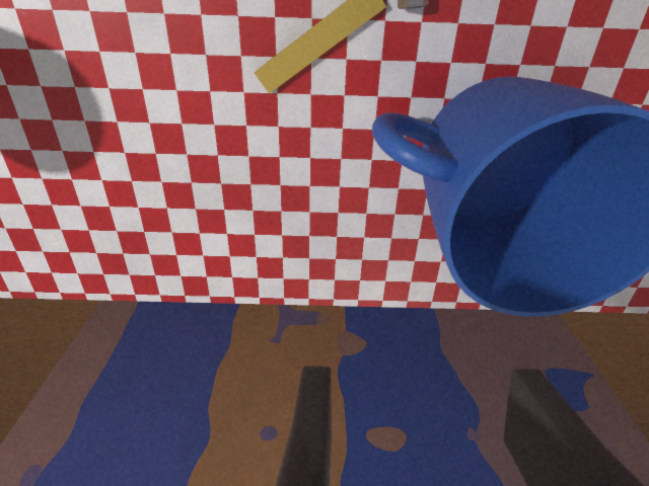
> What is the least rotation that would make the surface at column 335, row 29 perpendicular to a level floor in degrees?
90
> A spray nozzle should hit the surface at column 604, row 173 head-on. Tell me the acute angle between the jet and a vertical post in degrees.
84
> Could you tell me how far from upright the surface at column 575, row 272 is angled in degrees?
3
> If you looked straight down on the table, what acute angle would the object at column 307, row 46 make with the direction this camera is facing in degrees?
55
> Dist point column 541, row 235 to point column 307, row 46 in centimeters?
16.2
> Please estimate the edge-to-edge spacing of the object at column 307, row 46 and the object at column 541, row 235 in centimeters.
4.3
